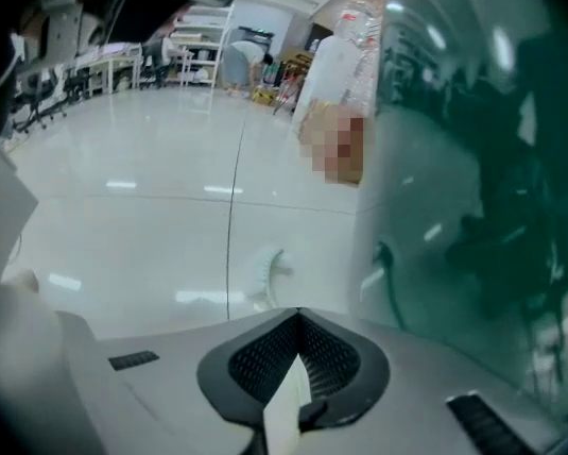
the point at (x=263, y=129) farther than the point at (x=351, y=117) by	54.2 cm.
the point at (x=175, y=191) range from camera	39.7 cm.
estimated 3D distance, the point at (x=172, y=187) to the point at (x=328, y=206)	50.0 cm.
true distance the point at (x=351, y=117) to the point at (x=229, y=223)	59.4 cm.
